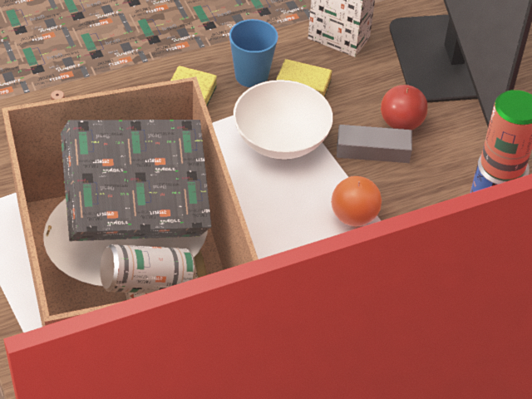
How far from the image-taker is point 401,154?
216.5 cm

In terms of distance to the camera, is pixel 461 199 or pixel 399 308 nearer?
pixel 461 199

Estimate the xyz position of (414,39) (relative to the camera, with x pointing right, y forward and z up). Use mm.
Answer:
(275, 2369, 297)

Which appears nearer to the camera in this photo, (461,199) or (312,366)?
(461,199)

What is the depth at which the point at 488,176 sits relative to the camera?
1.830 m

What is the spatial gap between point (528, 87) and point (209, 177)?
0.671 metres

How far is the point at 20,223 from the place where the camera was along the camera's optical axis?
6.760ft

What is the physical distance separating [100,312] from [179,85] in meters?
0.661

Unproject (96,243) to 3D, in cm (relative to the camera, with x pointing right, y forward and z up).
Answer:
(-25.9, 194.3, -6.6)

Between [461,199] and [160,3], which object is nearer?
[461,199]

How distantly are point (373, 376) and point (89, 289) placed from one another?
50.0 centimetres

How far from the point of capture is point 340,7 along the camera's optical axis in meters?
2.278

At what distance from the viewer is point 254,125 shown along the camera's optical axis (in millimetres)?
2209

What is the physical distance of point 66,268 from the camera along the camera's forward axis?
6.175 ft

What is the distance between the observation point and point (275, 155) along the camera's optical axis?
212.2 cm

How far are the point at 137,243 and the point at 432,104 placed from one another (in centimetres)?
64.0

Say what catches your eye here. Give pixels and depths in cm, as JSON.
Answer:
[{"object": "sponge", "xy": [306, 75], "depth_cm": 227.1}, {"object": "monitor", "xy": [470, 37], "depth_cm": 216.4}]

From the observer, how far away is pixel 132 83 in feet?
7.475
